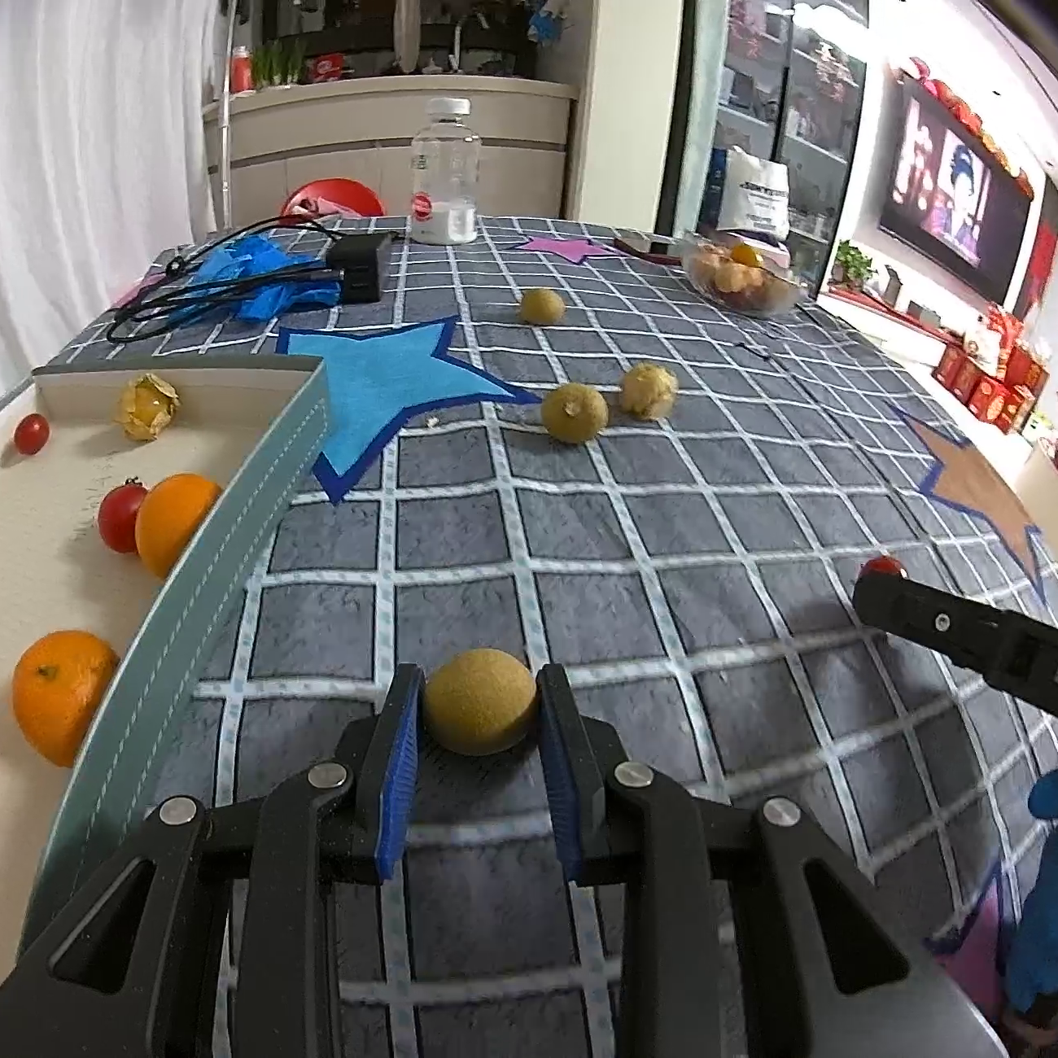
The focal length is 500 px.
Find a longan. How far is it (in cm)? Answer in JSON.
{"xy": [480, 710], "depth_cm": 10.5}
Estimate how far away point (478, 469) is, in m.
0.190
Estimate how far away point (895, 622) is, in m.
0.122
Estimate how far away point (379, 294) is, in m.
0.310
